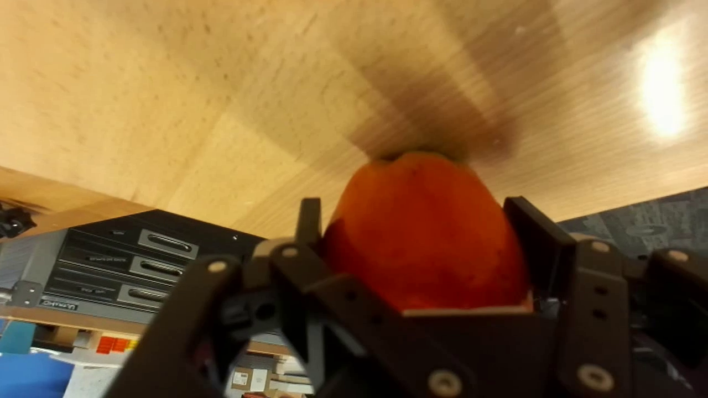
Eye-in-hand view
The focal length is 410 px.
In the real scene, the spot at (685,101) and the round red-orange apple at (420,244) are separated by 8.3 centimeters, point to point.
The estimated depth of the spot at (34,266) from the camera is 106.1 centimeters.
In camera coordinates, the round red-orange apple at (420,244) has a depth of 11.6 centimeters.
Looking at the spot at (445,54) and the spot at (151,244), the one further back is the spot at (151,244).
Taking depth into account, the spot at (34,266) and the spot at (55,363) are 46.3 centimeters apart.
